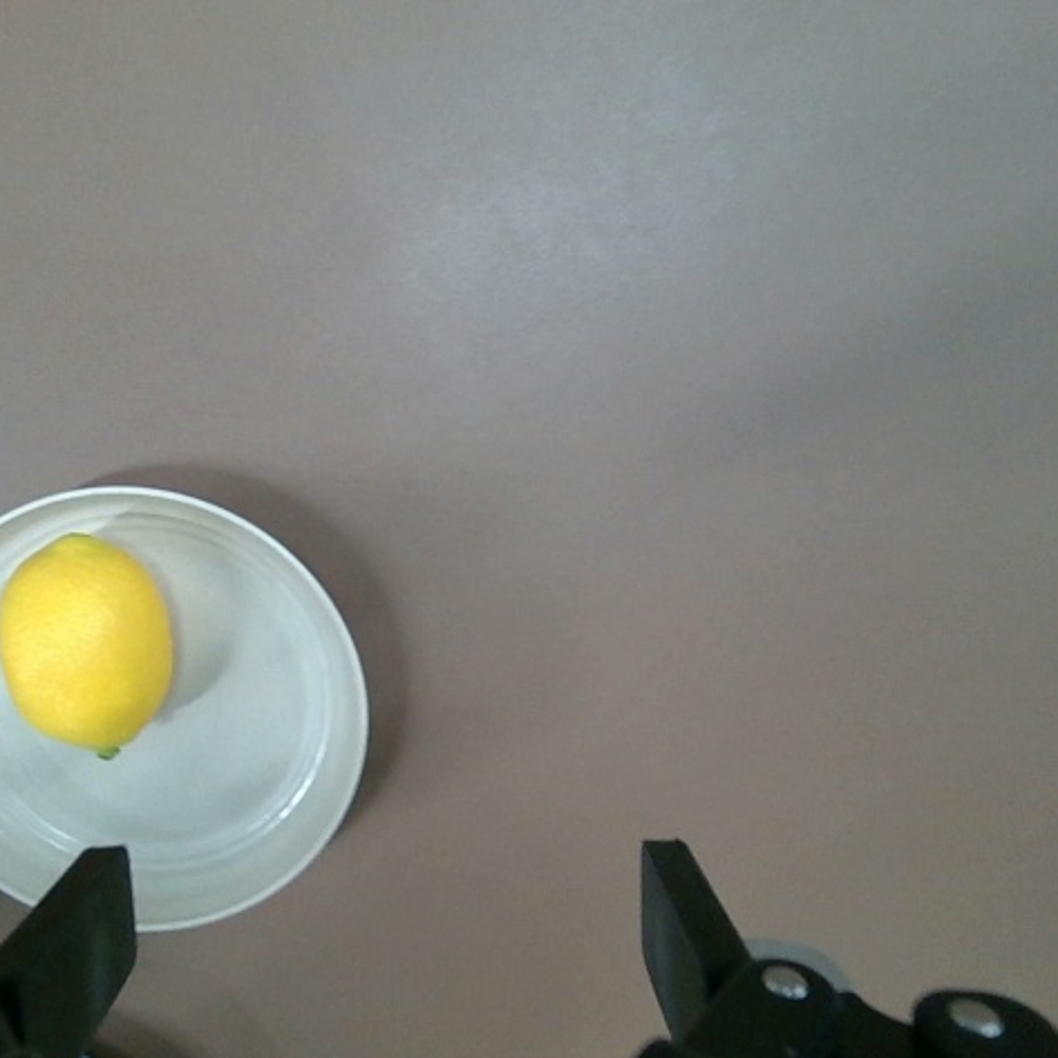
### Tell me the width of the lemon in the real world.
[A] 14.2 centimeters
[B] 7.6 centimeters
[B]

### Could you check which is nearer to the camera, the plate at <229, 792> or the lemon?
[A] the plate
[B] the lemon
[B]

